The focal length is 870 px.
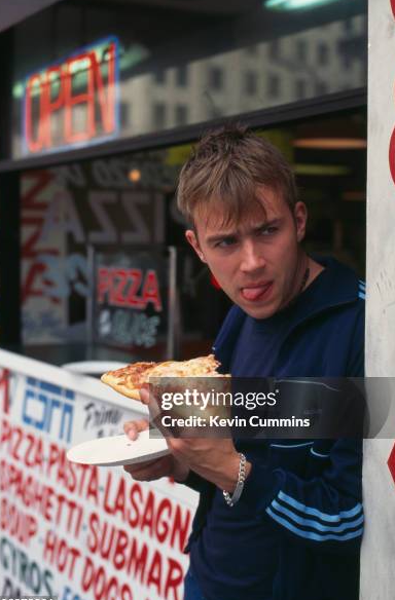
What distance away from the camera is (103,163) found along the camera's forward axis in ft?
23.4

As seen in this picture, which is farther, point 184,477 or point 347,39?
point 347,39

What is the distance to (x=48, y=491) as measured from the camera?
13.8 ft

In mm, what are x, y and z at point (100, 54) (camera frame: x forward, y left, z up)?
(4490, 500, 1261)

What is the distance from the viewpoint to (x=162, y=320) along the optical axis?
4.23 meters

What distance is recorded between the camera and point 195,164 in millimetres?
1862

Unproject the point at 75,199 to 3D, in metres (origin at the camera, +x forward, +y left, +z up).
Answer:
(7.29, 1.02, 0.84)

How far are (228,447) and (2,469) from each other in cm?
328

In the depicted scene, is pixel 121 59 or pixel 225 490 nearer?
pixel 225 490

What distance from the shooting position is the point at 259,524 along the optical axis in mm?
1919

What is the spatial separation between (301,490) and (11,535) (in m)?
3.22

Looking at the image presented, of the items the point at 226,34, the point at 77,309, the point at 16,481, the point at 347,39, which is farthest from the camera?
the point at 77,309

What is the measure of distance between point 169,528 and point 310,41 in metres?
1.95

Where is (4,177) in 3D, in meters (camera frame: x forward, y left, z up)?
(5.21, 1.15, 0.73)

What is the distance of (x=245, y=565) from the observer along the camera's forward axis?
1.94 m

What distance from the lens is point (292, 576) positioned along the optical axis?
1.79 meters

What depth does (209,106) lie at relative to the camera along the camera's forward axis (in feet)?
12.7

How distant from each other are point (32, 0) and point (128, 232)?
11.1 ft

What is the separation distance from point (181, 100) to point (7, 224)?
171cm

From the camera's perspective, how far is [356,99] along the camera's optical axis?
243cm

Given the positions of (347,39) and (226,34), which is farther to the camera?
(226,34)

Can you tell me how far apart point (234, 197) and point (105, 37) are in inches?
118

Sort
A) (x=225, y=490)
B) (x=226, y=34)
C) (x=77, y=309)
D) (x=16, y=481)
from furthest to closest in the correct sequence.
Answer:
(x=77, y=309)
(x=16, y=481)
(x=226, y=34)
(x=225, y=490)
